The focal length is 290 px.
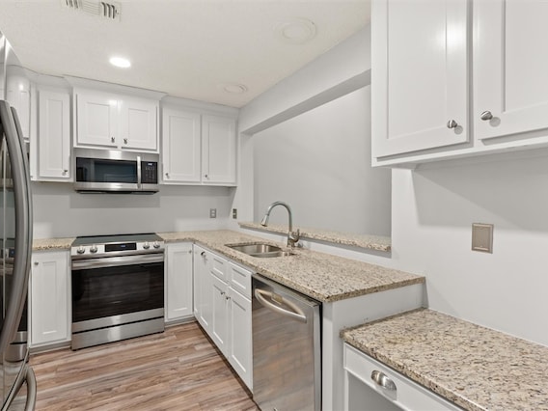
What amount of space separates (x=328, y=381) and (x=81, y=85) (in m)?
3.16

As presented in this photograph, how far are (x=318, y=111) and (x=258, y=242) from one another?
2.21 metres

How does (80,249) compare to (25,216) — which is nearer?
(25,216)

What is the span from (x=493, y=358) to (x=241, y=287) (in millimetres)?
1365

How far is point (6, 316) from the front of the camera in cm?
79

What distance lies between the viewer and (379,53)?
139 cm

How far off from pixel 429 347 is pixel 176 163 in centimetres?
292

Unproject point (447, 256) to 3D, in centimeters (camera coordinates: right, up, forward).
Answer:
(85, -25, 144)

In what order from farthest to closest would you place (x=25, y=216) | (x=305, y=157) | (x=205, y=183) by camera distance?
(x=305, y=157) → (x=205, y=183) → (x=25, y=216)

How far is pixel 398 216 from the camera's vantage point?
66.7 inches

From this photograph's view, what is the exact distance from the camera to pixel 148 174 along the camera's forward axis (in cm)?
303

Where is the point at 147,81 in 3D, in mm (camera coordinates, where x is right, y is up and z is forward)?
(-1226, 1195, 2786)

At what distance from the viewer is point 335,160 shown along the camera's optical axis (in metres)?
3.85

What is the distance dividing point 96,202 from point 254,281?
2.32m

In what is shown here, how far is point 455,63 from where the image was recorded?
1069 millimetres

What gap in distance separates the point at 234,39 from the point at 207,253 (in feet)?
5.82

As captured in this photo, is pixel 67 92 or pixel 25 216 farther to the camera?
pixel 67 92

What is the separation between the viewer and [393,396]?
40.8 inches

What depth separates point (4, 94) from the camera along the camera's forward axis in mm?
836

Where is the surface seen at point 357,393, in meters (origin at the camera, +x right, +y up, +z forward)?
(0.37, -0.82, 1.28)

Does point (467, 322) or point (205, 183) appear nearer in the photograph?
point (467, 322)

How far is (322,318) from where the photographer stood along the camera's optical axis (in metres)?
1.29

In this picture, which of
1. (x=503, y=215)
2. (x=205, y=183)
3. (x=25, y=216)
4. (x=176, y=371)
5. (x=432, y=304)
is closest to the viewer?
(x=25, y=216)
